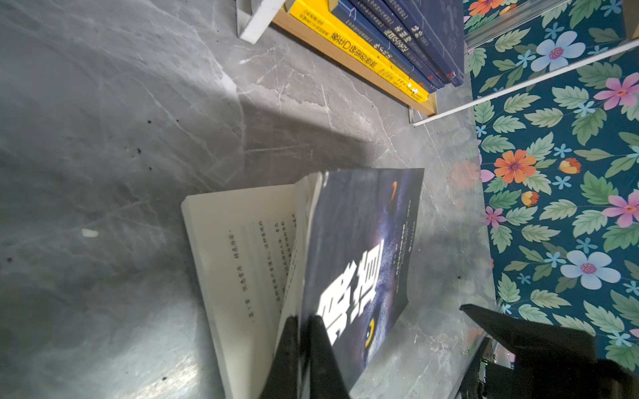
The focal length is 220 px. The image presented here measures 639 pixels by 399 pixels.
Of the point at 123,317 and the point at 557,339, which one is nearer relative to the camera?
the point at 123,317

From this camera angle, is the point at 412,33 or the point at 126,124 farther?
the point at 412,33

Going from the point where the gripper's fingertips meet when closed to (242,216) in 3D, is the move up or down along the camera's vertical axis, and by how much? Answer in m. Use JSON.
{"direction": "up", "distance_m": 0.041}

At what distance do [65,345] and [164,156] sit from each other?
0.091 metres

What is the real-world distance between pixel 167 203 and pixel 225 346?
85 mm

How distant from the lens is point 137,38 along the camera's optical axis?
0.123 m

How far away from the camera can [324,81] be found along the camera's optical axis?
0.726 ft

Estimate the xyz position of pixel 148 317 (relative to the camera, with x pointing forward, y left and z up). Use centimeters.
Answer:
(11.6, 8.3, -5.7)

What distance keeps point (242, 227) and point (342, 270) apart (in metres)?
0.070

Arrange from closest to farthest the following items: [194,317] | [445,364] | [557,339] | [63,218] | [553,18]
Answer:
[63,218]
[194,317]
[557,339]
[445,364]
[553,18]

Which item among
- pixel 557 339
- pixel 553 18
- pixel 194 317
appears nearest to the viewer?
pixel 194 317

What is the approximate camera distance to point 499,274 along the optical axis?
0.678 meters

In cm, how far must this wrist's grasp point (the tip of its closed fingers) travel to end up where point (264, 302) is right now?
5.7

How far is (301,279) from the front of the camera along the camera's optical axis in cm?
8.5

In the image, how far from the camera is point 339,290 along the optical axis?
11.0cm

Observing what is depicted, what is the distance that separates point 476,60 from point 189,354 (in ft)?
3.120

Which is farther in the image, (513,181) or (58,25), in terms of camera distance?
(513,181)

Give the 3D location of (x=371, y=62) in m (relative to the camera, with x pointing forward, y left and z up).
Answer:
(0.203, -0.057, 0.118)

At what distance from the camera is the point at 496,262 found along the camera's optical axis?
2.239 feet

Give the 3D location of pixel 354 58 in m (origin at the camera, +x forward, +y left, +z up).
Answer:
(0.197, -0.040, 0.118)

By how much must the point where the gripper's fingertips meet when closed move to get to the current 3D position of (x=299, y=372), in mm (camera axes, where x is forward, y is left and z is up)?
(-16, 3, -6)

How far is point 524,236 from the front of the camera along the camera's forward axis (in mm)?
636

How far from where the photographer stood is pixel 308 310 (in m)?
0.088

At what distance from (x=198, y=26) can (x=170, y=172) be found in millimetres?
93

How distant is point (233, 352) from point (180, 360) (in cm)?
2.8

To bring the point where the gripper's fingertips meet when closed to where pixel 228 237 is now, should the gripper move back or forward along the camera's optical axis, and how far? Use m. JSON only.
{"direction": "forward", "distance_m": 0.042}

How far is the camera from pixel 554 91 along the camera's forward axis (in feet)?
1.899
